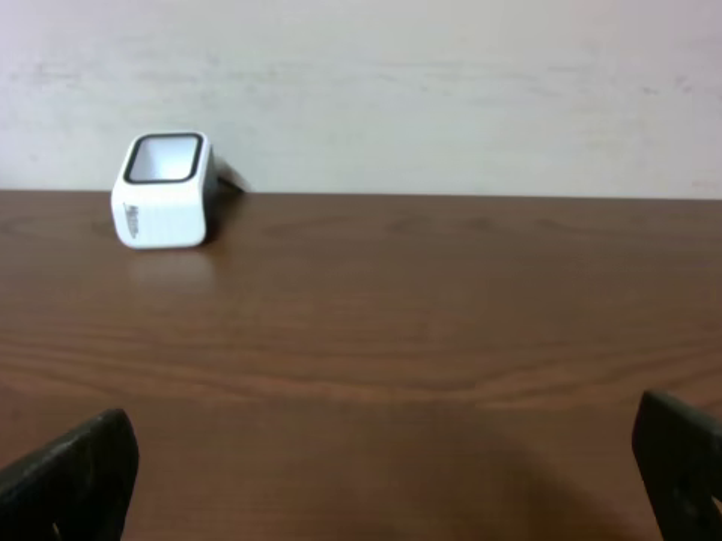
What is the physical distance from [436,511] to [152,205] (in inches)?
14.73

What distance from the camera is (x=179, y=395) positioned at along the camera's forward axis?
1.084 ft

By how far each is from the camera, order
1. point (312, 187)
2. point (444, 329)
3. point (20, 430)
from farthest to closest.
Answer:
1. point (312, 187)
2. point (444, 329)
3. point (20, 430)

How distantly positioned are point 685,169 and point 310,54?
45.7 cm

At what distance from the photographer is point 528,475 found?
273 millimetres

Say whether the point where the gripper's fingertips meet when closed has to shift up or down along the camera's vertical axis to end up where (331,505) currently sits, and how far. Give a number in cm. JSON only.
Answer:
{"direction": "down", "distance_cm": 9.1}

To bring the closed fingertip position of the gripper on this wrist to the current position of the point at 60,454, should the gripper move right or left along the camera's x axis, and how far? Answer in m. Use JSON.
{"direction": "left", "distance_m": 0.048}

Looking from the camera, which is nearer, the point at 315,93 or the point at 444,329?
the point at 444,329

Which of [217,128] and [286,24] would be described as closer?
[286,24]

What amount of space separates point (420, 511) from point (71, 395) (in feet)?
0.796

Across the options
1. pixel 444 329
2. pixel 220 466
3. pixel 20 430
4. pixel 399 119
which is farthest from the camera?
pixel 399 119

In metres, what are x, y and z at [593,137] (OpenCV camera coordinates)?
(0.269, -0.154, 0.555)

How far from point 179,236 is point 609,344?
403 mm

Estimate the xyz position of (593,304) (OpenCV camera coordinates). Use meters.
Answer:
(0.199, 0.029, 0.410)

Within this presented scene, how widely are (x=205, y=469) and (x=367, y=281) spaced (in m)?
0.216

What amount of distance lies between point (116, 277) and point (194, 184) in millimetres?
113

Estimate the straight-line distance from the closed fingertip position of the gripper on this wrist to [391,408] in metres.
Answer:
0.231

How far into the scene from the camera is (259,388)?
336 millimetres

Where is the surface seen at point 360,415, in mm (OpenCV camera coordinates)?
(0, 93, 313)

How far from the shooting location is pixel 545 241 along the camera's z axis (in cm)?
50.5

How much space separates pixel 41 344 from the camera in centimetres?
37.8

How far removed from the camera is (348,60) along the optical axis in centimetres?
53.1

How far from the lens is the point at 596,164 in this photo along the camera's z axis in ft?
1.874

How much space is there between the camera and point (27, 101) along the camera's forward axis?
1.897 feet

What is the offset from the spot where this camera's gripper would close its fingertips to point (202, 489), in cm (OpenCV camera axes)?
(-9.0, 8.6, 17.6)

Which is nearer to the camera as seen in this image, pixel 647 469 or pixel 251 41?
pixel 647 469

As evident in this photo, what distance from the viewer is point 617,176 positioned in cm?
57.7
